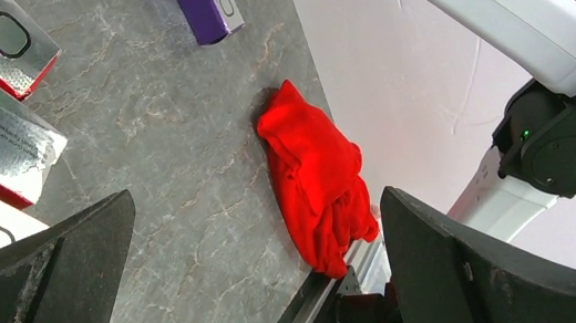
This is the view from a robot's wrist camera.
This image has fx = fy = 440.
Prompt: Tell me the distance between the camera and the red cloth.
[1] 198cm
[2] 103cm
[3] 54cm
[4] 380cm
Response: 3

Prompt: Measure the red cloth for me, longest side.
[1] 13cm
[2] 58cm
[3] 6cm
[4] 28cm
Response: 4

